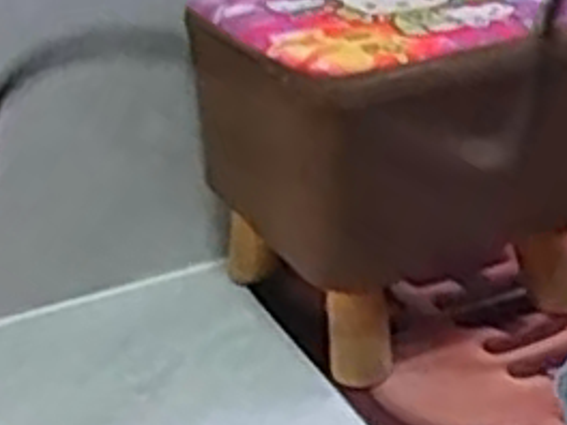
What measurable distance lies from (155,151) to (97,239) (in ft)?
0.300

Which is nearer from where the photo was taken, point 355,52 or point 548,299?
point 355,52

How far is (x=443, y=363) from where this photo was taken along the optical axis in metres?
0.964

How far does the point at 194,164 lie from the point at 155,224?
6.4cm

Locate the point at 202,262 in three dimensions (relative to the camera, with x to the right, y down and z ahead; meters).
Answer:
(-0.071, 0.045, 1.145)

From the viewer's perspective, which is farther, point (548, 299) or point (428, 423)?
point (548, 299)

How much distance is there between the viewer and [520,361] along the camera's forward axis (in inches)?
37.77

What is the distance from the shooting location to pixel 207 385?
0.970m

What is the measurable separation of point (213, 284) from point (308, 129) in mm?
250

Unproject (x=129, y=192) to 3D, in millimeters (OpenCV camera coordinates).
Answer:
(-124, -16, 1057)

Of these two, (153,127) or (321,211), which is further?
(153,127)

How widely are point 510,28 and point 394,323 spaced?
0.236m

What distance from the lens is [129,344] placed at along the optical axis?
3.365 feet

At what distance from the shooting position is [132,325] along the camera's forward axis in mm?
1047

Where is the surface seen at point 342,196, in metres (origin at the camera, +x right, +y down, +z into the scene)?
(0.043, -0.012, 0.937)

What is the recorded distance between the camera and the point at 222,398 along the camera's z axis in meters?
0.953

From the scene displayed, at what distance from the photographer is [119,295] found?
3.529ft

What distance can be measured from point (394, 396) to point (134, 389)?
197mm

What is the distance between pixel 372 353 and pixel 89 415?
212 millimetres

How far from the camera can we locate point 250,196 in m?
0.980

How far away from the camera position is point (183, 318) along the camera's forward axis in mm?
1071
